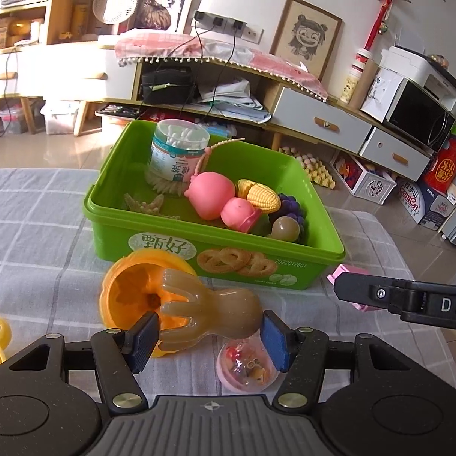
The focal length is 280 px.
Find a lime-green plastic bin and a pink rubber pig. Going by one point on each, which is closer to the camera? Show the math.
Lime-green plastic bin: pixel (282, 264), depth ≈ 26.7 cm
Pink rubber pig: pixel (238, 214), depth ≈ 30.2 cm
Comparison: 26.7 < 30.2
Closer to the camera: lime-green plastic bin
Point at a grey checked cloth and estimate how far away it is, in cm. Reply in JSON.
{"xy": [2, 242], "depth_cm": 23.8}
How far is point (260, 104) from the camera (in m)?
1.007
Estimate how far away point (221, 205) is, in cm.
31.1
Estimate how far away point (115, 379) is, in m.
0.069
